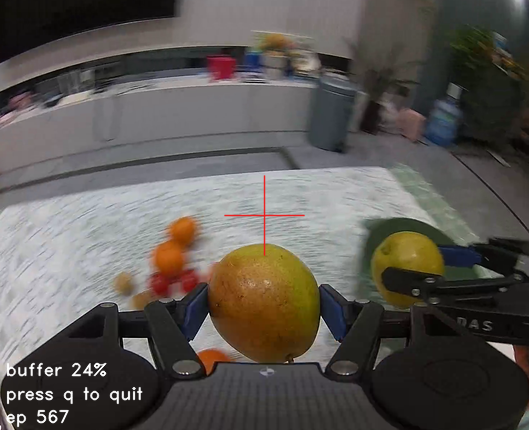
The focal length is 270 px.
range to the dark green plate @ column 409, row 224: 13.8 inches
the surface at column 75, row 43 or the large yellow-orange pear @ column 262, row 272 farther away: the surface at column 75, row 43
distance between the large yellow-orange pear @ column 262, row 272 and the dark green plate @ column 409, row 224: 12.3 inches
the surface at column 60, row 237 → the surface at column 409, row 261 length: 19.0 inches
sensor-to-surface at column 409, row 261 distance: 7.3 inches
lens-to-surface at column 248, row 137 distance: 61.2 inches
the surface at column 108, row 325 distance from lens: 2.9 inches
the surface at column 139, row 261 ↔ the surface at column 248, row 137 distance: 51.9 inches
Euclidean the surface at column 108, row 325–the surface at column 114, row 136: 61.4 inches
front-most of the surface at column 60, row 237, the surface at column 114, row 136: the surface at column 60, row 237
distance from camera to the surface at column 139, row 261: 13.7 inches
